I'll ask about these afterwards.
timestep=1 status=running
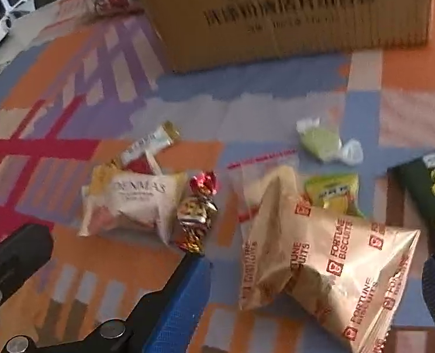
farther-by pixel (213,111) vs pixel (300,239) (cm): 13
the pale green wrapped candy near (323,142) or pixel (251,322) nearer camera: pixel (251,322)
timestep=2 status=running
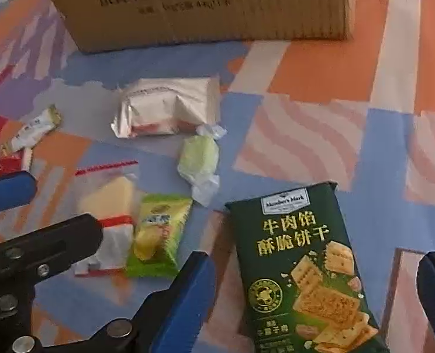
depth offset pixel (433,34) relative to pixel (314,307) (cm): 7
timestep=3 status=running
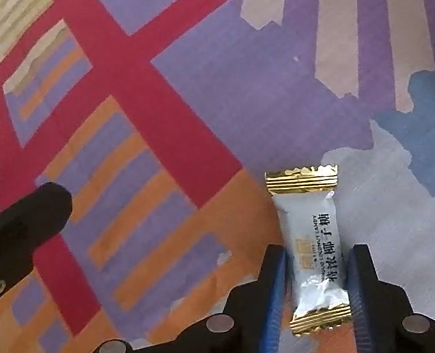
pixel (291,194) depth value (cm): 12
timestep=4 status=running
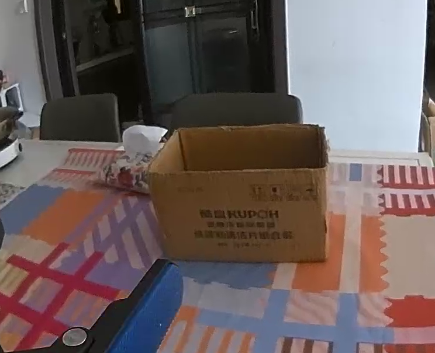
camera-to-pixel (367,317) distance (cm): 37
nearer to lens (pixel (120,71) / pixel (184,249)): pixel (184,249)
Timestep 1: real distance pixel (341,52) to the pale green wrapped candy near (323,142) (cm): 11
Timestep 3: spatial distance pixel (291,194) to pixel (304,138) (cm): 3
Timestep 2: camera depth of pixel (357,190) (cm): 16
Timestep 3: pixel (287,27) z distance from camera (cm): 15
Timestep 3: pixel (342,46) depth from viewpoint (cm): 14
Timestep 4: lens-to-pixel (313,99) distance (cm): 153
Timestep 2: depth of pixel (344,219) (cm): 15
